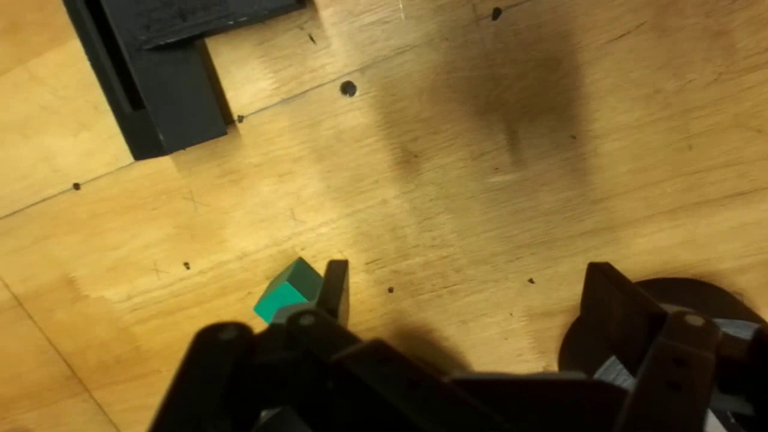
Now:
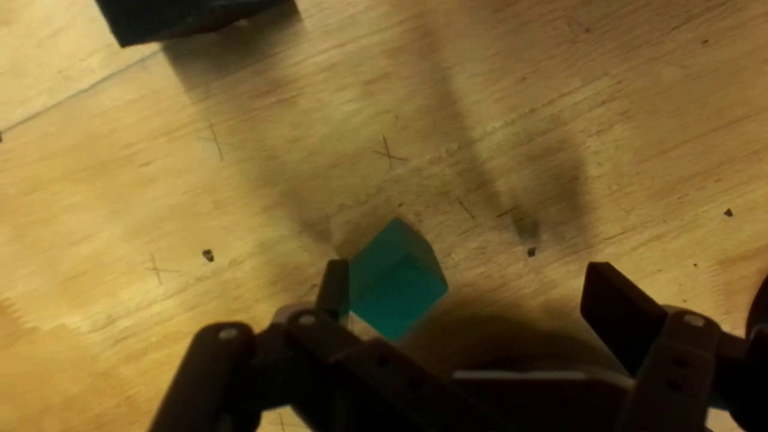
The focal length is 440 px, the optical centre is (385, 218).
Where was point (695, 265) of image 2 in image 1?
[510, 314]
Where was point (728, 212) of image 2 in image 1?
[531, 280]
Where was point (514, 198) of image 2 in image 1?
[376, 254]
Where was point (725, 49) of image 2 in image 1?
[512, 174]
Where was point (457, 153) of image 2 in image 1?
[337, 221]
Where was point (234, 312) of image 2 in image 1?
[201, 302]
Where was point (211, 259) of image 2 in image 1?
[188, 268]
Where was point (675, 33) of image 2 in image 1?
[476, 161]
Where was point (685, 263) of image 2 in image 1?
[503, 312]
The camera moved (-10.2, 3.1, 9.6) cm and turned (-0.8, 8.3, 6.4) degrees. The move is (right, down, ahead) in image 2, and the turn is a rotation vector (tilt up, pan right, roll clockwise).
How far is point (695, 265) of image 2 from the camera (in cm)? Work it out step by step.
In image 1: (510, 314)
Lens distortion: small
Without the rotation = (510, 314) rotated by (0.8, -8.3, -6.4) degrees = (452, 294)
Disparity in x = 452 − 695 = -243 px
Pixels from centre = 452 − 385 = 67 px
Depth = (focal length × move right − pixels from centre × move ahead) ÷ disparity = (440 × (-10.2) − 67 × 9.6) ÷ (-243) = (-4488 − 643.2) ÷ (-243) = -5131.2 ÷ (-243) = 21.1 cm
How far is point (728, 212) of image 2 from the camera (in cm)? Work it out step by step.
In image 1: (531, 280)
Lens distortion: small
Without the rotation = (531, 280) rotated by (0.8, -8.3, -6.4) degrees = (468, 259)
Disparity in x = 468 − 728 = -260 px
Pixels from centre = 468 − 385 = 83 px
Depth = (focal length × move right − pixels from centre × move ahead) ÷ disparity = (440 × (-10.2) − 83 × 9.6) ÷ (-260) = (-4488 − 796.8) ÷ (-260) = -5284.8 ÷ (-260) = 20.3 cm
